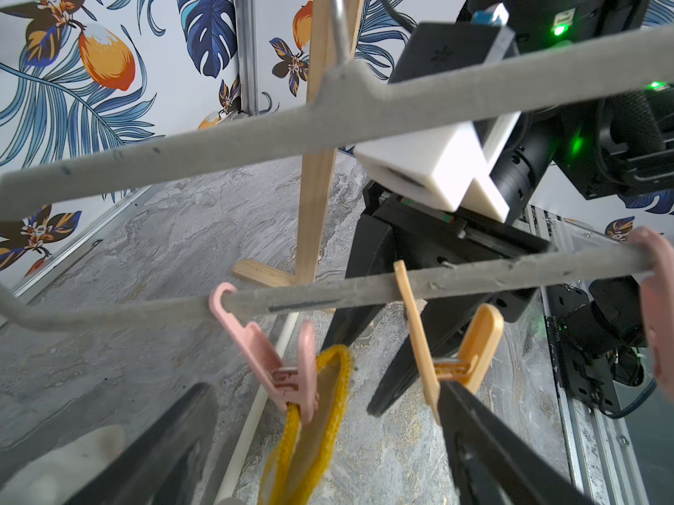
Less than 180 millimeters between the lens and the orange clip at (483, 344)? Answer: Yes
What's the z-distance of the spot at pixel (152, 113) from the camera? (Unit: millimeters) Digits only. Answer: 484
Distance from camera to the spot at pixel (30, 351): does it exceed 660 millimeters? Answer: No
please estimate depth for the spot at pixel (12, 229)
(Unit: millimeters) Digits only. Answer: 352
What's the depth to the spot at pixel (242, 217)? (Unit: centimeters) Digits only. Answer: 49.8
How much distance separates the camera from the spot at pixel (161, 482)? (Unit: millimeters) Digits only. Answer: 70
